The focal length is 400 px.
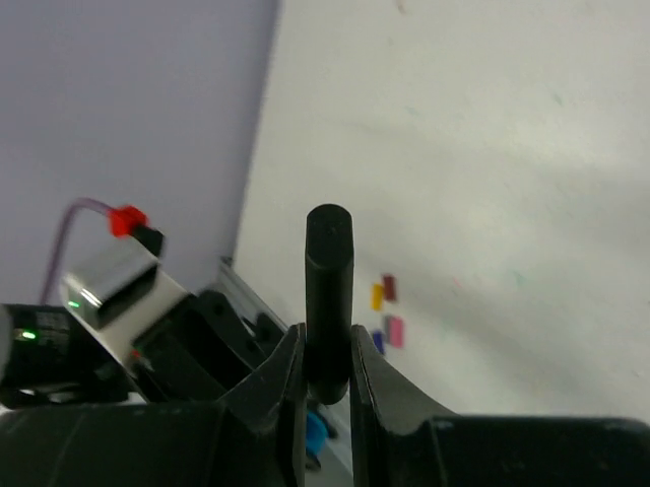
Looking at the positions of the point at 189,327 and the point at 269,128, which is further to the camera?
the point at 269,128

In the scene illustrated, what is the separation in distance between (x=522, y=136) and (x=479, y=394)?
0.229m

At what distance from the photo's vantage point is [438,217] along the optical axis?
0.394 metres

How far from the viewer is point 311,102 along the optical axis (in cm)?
55.4

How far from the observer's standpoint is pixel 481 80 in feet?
1.162

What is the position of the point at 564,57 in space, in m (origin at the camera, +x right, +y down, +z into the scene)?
(0.176, -0.147, 0.301)

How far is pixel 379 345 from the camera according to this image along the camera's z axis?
0.459 meters

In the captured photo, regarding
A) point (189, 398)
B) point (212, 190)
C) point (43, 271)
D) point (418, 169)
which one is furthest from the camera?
point (212, 190)

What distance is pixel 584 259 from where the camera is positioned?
293 mm

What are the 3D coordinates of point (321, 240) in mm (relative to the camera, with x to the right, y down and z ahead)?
(-3, -2, 99)

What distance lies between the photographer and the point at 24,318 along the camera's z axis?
25.7 cm

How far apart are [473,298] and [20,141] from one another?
64.4 cm

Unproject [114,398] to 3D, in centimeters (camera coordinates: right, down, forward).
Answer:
(-16.0, 10.8, 28.9)

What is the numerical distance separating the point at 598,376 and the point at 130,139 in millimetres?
698

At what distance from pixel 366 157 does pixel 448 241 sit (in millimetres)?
151

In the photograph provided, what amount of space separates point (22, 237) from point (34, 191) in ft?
0.254

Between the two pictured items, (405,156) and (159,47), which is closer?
(405,156)

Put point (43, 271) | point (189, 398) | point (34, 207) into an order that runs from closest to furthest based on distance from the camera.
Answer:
1. point (189, 398)
2. point (34, 207)
3. point (43, 271)

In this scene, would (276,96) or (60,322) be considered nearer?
(60,322)

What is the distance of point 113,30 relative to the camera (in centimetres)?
58.1

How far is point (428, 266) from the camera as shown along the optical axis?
405 mm

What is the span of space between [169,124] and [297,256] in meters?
0.333

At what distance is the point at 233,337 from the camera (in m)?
0.255
